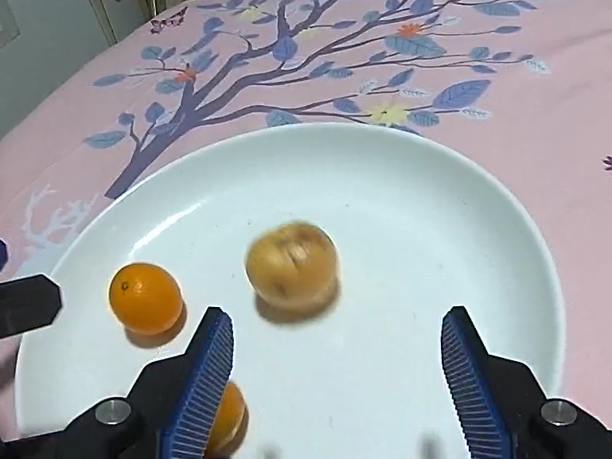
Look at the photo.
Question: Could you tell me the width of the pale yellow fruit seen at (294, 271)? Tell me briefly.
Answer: 0.042 m

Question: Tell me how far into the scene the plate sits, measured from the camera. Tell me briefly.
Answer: Estimated at 0.174 m.

